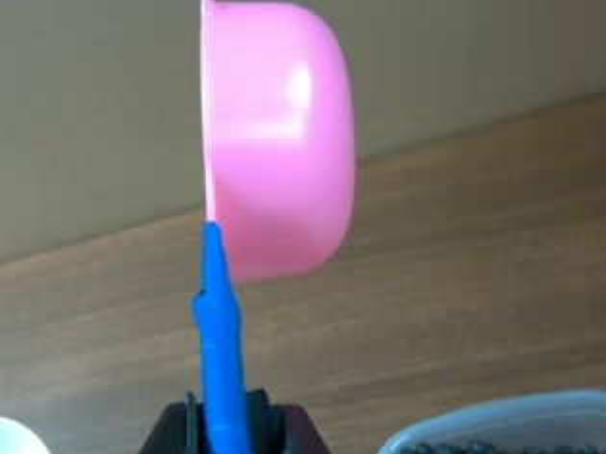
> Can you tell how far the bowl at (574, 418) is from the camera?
Approx. 33.7 cm
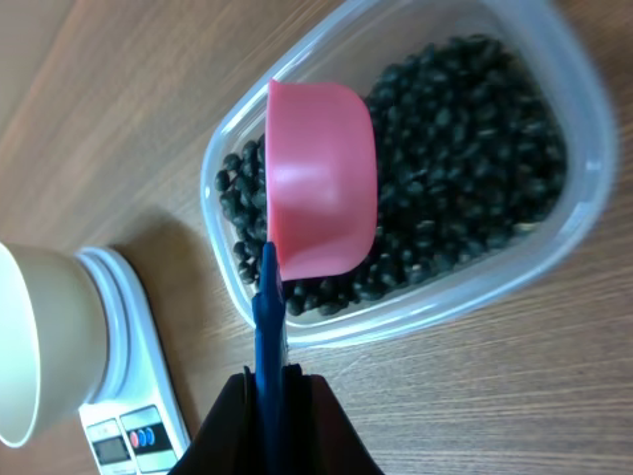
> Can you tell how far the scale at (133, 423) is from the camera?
Approx. 37.3 cm
